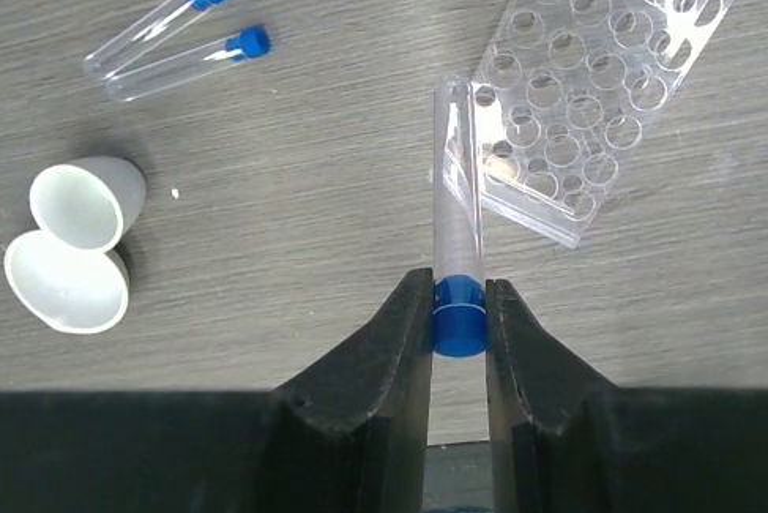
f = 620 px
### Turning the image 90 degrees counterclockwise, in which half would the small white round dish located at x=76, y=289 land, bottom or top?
Bottom.

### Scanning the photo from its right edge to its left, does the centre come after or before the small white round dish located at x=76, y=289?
Before.

